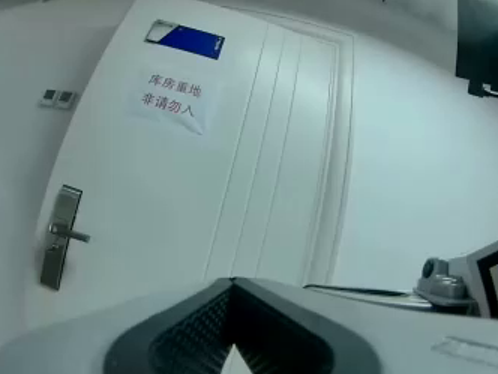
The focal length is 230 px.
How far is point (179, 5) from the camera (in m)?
0.802
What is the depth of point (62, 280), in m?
0.590
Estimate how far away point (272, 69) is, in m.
0.806
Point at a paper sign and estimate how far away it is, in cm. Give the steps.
Location: (171, 98)
Edges: (134, 86), (211, 109)
Apparent size = √((211 − 134)² + (109 − 86)²) = 80 px
True size ≈ 27.8 cm
Distance from the camera = focal length × true size ÷ apparent size = 230 × 27.8 ÷ 80 = 79.9 cm
